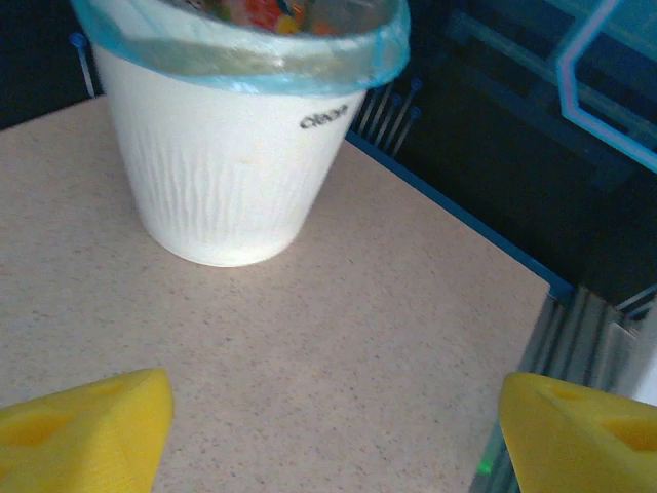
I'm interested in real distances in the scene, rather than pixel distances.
Q: Quick check: how far is the spot at [271, 266] from the spot at [406, 86]? No need to be exact.
A: about 35 centimeters
Q: Please verify whether the lens is less than 30 centimeters from the spot at [565, 84]. (Y/N)
A: N
Q: depth of the spot at [541, 261]
No need to be exact.
A: about 65 centimeters
Q: Who's closer to the camera, the spot at [503, 232] or the spot at [162, 317]?
A: the spot at [162, 317]
Q: For the log: distance between the spot at [277, 350] and the spot at [503, 232]? No need to be exact.
A: about 43 centimeters
